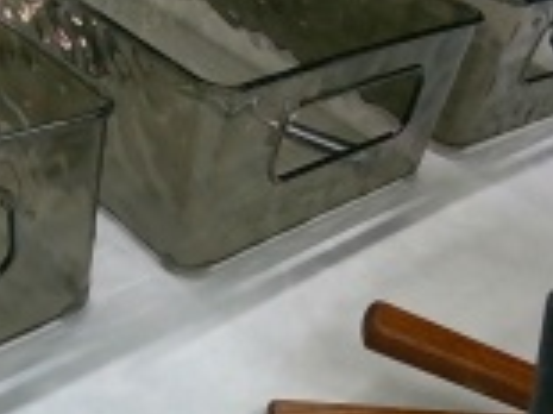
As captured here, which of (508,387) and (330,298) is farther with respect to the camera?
(330,298)

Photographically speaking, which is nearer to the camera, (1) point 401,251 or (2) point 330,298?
(2) point 330,298

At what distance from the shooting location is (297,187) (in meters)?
0.298

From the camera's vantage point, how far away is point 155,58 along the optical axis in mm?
246

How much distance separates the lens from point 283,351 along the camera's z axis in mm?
260

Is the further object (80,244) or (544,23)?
(544,23)

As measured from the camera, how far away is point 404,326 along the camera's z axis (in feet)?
0.762

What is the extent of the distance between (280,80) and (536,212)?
0.568 feet

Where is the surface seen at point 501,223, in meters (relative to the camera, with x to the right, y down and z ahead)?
(0.098, 0.008, 0.357)

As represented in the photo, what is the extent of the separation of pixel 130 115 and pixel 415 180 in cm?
15.5

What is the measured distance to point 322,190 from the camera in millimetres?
315

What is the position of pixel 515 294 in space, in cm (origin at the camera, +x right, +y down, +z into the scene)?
(9.3, 3.5, 31.5)

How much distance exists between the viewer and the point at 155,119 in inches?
10.10

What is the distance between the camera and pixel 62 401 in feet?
0.728

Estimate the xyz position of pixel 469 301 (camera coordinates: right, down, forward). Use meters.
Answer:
(0.073, 0.037, 0.305)

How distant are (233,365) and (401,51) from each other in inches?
5.22

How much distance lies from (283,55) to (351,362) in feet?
0.669

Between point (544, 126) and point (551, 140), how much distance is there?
0.047 ft

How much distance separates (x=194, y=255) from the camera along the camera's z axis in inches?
10.82

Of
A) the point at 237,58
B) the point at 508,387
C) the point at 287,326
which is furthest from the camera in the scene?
the point at 237,58

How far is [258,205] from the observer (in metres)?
0.285

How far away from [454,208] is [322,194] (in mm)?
74

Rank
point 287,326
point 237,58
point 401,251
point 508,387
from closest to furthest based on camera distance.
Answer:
point 508,387, point 287,326, point 401,251, point 237,58
